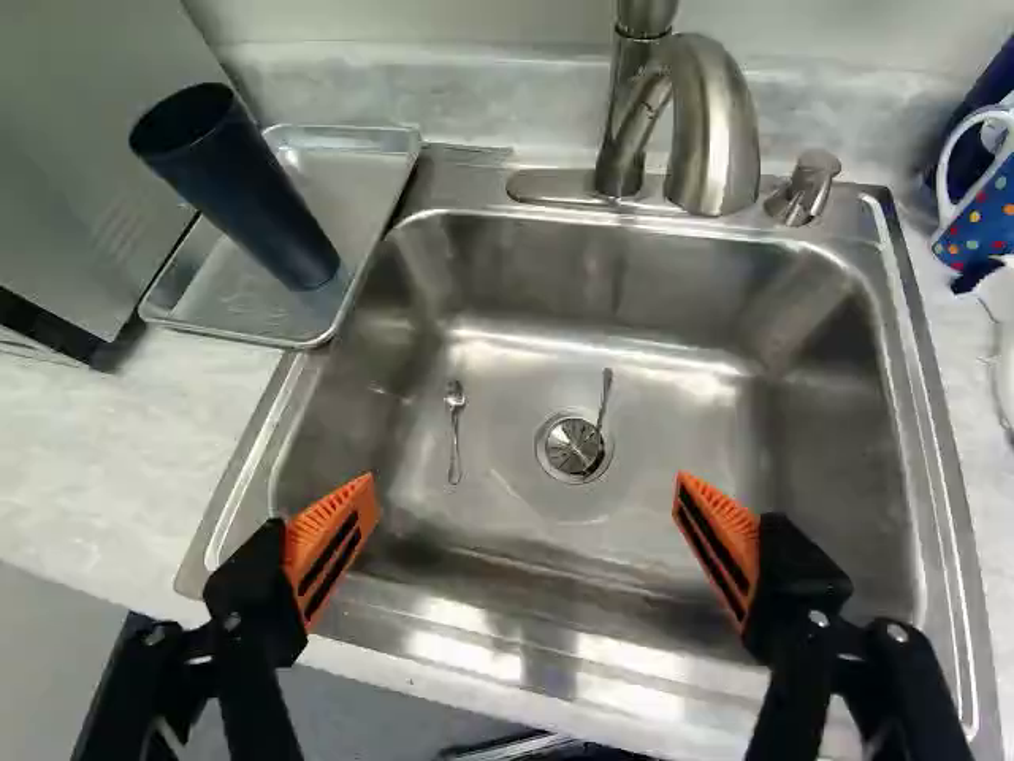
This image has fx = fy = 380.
* **the cup at (x=230, y=173) - width:** 7.6 cm.
* **depth to the drain:** 56.2 cm.
* **width (the drain):** 11.0 cm.
